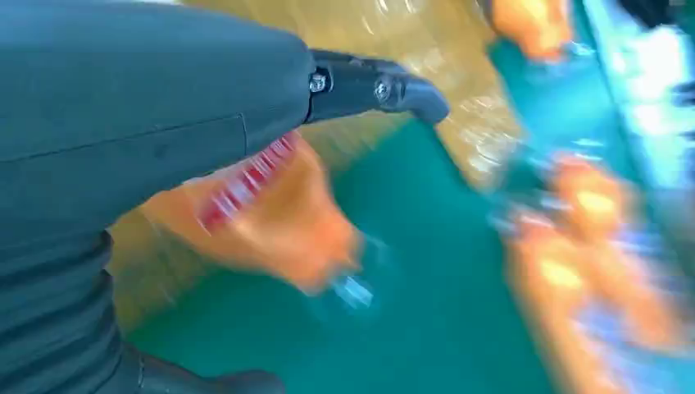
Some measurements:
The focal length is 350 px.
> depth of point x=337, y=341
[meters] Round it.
It's 0.26m away.
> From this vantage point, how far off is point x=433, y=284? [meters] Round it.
Close to 0.32m.
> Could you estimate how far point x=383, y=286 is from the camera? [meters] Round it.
The camera is 0.29m from point x=383, y=286.
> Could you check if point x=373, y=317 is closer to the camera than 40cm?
yes
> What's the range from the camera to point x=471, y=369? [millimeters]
About 336mm.
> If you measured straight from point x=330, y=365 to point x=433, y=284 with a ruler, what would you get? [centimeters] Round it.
About 12cm, straight-line.
